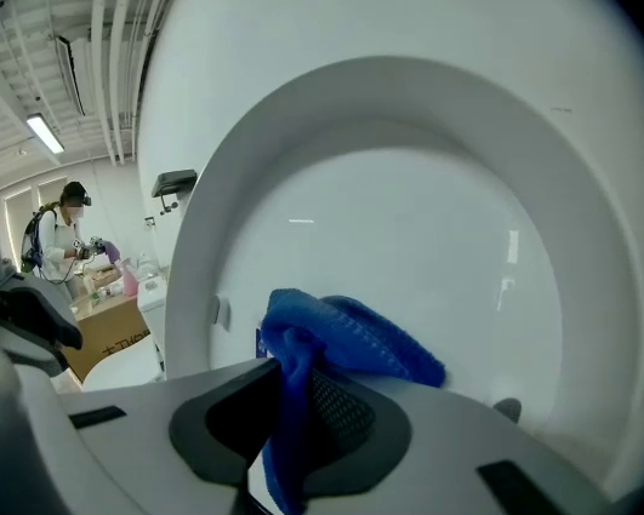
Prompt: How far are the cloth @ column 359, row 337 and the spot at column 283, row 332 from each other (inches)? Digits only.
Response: 1.7

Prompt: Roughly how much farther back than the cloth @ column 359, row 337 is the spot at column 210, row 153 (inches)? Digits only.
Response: 9.5

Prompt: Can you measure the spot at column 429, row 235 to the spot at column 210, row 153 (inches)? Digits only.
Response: 17.5

